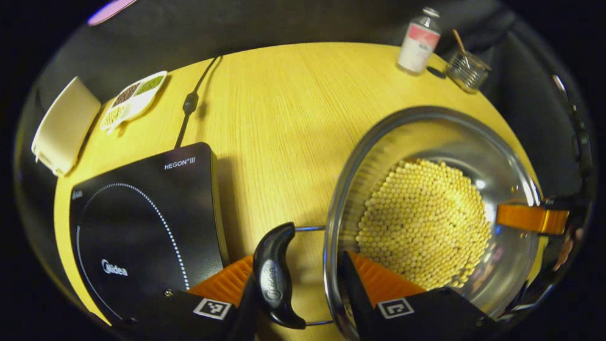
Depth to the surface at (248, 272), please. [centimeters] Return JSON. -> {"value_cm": 10.3}
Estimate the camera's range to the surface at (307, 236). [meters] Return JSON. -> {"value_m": 0.161}
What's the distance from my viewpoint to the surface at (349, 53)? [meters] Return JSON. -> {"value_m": 0.320}
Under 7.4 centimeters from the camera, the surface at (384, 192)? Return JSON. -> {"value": false}
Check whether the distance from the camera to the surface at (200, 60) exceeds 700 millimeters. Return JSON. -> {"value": false}
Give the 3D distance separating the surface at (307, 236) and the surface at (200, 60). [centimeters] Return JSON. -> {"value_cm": 43.8}
